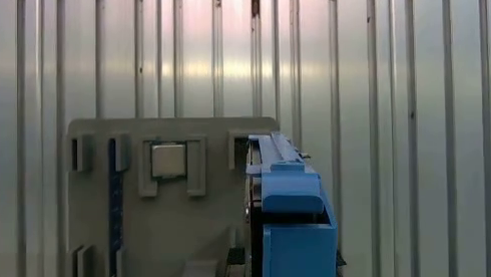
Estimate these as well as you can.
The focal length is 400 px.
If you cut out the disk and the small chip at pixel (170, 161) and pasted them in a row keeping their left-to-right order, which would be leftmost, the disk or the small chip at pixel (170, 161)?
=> The small chip
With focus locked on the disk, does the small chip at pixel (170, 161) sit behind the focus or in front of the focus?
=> Behind the focus
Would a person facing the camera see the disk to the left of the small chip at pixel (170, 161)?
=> Yes
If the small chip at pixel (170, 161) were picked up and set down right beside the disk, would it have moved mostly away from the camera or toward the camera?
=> Toward the camera
